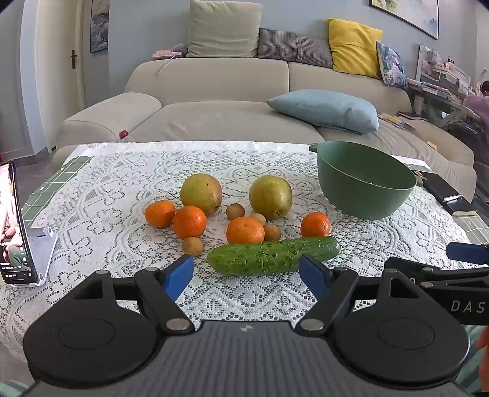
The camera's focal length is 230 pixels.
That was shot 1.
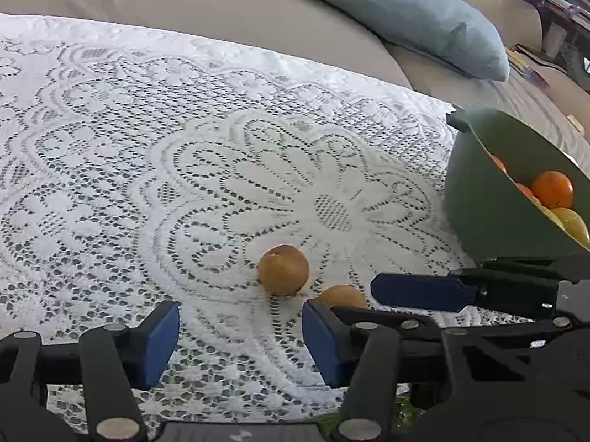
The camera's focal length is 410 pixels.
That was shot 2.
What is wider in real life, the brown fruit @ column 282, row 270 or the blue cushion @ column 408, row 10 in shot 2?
The blue cushion
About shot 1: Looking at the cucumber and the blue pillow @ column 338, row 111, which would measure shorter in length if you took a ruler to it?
The cucumber
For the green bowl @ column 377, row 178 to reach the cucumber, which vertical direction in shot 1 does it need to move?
Down
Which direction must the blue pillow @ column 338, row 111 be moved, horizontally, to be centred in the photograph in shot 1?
Left
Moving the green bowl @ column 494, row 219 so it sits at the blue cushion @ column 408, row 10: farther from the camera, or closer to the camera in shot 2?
Farther
